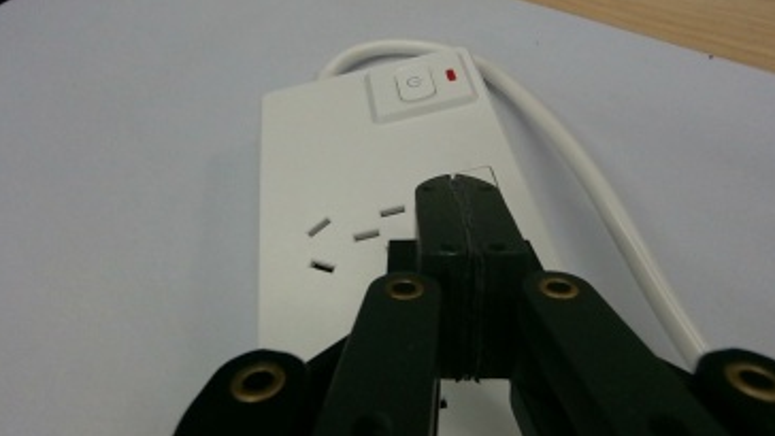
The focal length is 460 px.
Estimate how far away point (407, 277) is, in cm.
7.4
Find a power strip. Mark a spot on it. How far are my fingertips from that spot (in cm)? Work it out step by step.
Where the fingertips would meet: at (451, 211), depth ≈ 11.2 cm
Power strip: at (369, 130), depth ≈ 16.7 cm
Ahead = object depth - fingertip depth = 16.7 - 11.2 = 5.5 cm
Right of the fingertips ≈ -2.5 cm
Down from the fingertips ≈ -2.6 cm
Distance = sqrt(ahead^2 + right^2 + down^2) = sqrt(5.5^2 + (-2.5)^2 + (-2.6)^2) = 6.6 cm
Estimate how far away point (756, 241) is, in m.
0.150
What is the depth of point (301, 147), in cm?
16.6
